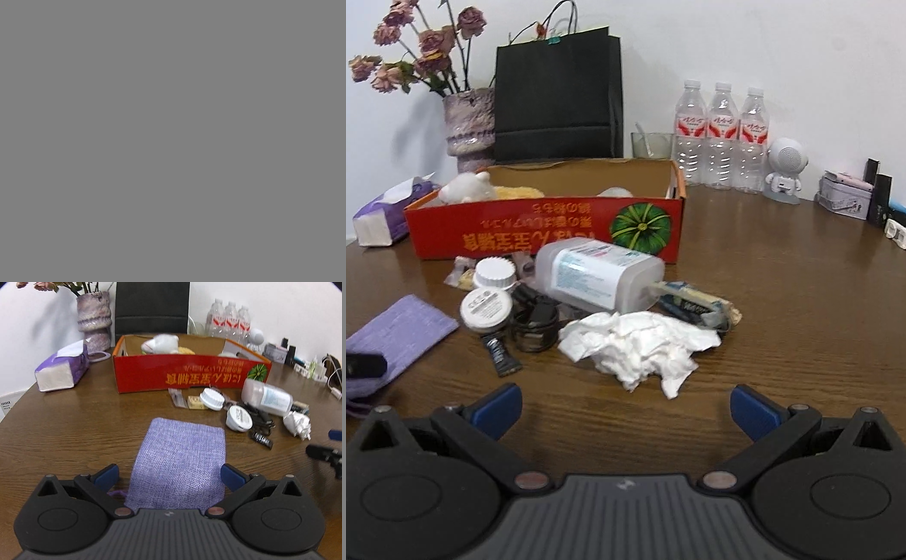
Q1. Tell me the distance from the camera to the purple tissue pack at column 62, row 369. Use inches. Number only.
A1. 10.2

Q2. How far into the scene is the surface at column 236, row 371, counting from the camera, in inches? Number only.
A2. 11.2

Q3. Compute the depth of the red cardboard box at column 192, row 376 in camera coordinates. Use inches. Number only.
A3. 10.9

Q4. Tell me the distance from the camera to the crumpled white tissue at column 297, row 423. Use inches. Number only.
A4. 7.3

